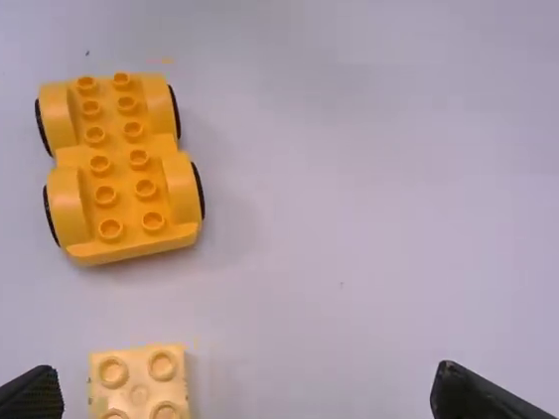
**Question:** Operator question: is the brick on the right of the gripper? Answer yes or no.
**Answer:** No.

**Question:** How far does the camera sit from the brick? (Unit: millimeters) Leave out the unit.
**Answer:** 124

